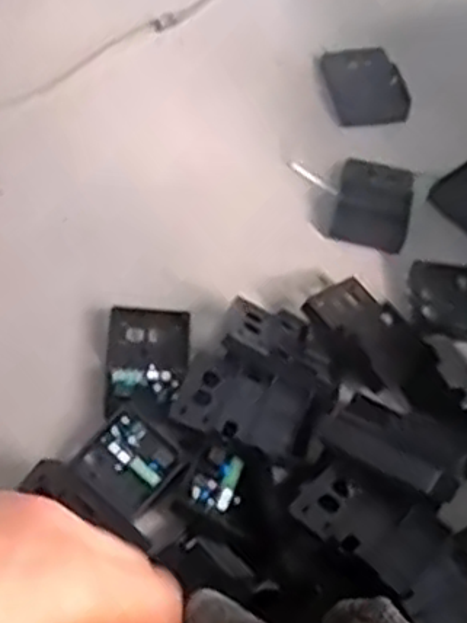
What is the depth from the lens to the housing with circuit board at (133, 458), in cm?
85.0
